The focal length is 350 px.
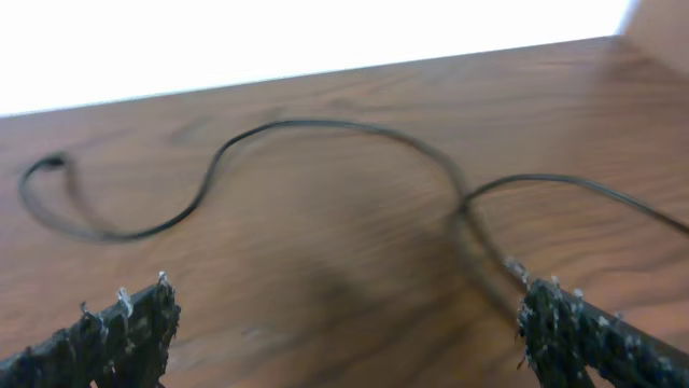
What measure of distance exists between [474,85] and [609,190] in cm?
17.7

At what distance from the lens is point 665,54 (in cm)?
40.6

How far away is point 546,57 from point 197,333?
18.65 inches

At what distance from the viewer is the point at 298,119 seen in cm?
36.2

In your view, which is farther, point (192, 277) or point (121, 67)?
point (121, 67)

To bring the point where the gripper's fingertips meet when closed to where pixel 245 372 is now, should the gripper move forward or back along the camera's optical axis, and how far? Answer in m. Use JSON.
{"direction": "forward", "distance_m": 0.100}

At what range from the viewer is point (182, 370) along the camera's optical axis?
19.7cm

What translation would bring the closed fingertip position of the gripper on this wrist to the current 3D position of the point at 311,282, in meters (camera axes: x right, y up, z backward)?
(-0.019, -0.025, -0.137)

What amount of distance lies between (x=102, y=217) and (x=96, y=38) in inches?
7.46

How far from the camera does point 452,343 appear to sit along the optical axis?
0.656ft

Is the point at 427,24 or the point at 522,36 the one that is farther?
the point at 522,36

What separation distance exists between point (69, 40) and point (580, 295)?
0.484m

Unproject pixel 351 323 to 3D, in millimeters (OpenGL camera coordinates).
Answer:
(6, -79, -211)

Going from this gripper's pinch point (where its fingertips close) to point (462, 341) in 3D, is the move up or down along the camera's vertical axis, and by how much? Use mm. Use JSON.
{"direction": "down", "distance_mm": 51}

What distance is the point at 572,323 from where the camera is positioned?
7.7 cm

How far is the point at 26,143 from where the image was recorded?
35.9 centimetres

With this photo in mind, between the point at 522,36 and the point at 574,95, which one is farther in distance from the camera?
the point at 522,36

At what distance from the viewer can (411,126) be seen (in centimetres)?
34.4

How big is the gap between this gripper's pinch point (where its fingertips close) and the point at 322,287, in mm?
138

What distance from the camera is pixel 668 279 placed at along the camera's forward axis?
0.219 metres

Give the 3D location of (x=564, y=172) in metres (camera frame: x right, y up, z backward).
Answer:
(0.186, 0.016, -0.289)

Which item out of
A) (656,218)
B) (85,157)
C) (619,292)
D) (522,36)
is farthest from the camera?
(522,36)

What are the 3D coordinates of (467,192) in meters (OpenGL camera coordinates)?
(0.102, 0.000, -0.280)

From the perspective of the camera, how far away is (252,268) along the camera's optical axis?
24.1cm

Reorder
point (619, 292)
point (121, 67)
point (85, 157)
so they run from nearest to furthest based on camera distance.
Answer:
point (619, 292) < point (85, 157) < point (121, 67)

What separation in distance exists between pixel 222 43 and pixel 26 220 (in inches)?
9.48
